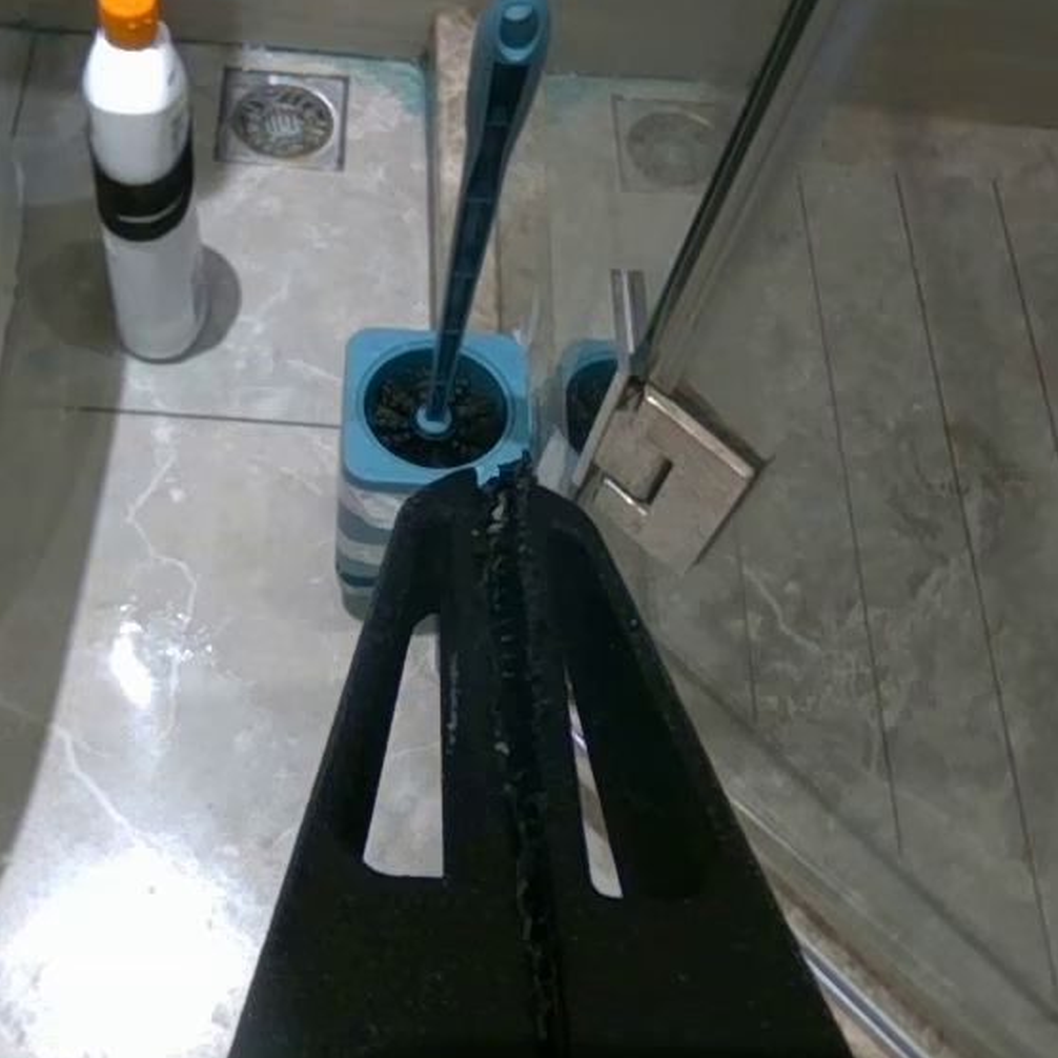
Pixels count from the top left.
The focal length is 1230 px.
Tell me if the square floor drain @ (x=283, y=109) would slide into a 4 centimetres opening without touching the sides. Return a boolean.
False
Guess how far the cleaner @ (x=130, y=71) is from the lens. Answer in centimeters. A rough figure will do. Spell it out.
Sixty-five centimetres
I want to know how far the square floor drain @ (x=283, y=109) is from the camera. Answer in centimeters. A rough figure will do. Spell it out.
Ninety-four centimetres
